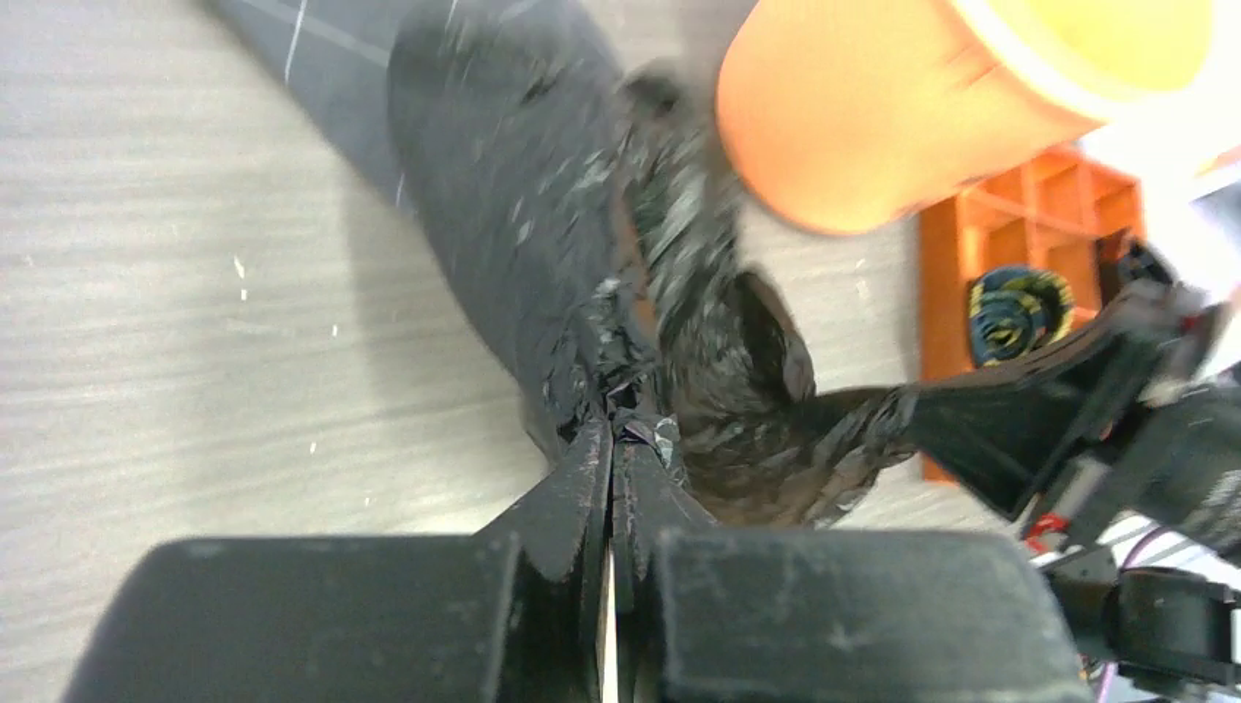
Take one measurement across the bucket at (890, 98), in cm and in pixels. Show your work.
Physical span: about 26.5 cm
Edge pixels: (717, 117), (1118, 117)
Apparent span = 1118 - 717 = 401 px
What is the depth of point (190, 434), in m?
0.36
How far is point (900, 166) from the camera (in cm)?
41.8
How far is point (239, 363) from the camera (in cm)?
37.5
